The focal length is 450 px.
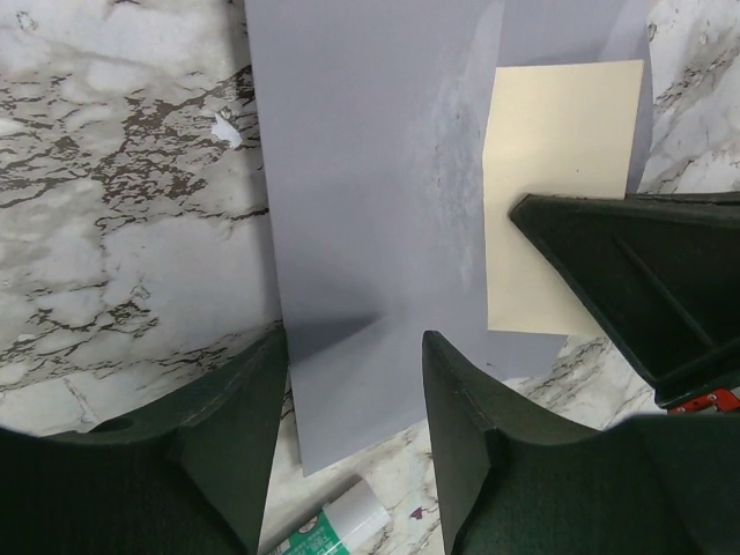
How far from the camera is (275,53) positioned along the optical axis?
122mm

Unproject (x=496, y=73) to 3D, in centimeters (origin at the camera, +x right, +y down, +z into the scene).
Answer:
(4.3, -7.4, 15.8)

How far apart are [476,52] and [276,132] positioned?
7.5cm

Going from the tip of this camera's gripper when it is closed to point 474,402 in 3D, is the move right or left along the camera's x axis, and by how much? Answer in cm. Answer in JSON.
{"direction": "right", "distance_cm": 2.6}

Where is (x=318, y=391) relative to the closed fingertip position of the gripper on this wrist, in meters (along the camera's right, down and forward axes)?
(-0.014, 0.021, 0.018)

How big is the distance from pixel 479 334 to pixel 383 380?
4.9 centimetres

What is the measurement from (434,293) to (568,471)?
0.133 meters

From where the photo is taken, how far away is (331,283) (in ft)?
0.505

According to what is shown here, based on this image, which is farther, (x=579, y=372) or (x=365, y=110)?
(x=579, y=372)

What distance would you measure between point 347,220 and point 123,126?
6.8 cm

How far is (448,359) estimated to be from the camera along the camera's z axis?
0.372 feet

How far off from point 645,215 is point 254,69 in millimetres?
132

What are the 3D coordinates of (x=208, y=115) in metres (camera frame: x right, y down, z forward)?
(-0.044, -0.045, 0.120)

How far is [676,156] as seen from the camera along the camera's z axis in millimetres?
233

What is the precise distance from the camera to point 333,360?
16.5 cm

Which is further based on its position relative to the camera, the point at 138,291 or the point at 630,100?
the point at 630,100

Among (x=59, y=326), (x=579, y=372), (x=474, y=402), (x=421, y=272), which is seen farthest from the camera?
(x=579, y=372)

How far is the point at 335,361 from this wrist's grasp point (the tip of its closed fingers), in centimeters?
2.1

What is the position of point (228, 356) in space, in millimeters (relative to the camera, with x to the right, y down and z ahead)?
(-47, 24, 146)

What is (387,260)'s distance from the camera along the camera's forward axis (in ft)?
0.531

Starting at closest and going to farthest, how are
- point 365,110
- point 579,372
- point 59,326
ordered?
point 59,326
point 365,110
point 579,372

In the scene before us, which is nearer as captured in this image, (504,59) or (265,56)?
(265,56)

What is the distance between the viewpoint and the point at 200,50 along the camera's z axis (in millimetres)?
114

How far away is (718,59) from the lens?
0.727 feet

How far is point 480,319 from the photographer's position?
19.5 cm

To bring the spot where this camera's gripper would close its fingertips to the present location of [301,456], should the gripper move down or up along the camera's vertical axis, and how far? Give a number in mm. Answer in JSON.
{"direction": "down", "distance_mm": 48}
